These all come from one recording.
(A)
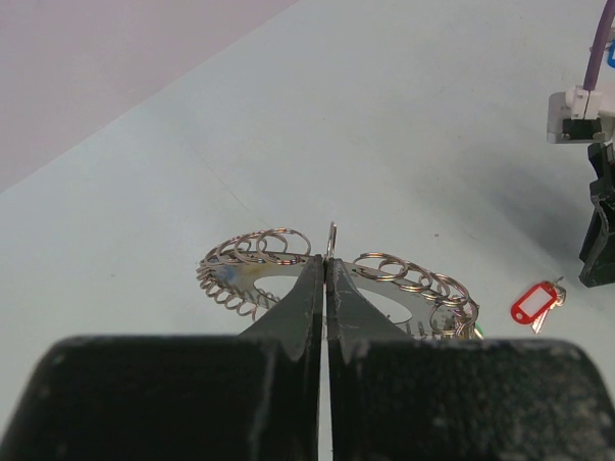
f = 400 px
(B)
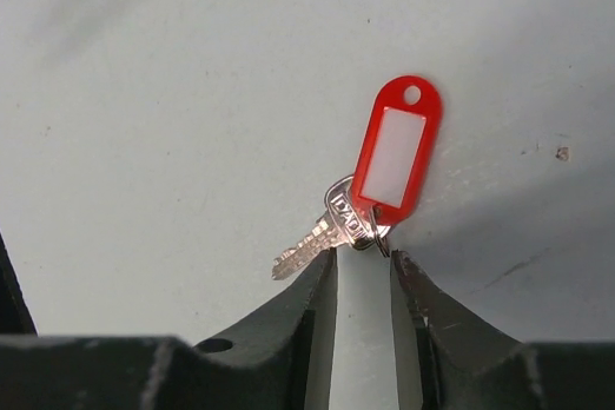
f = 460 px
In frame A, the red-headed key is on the right.
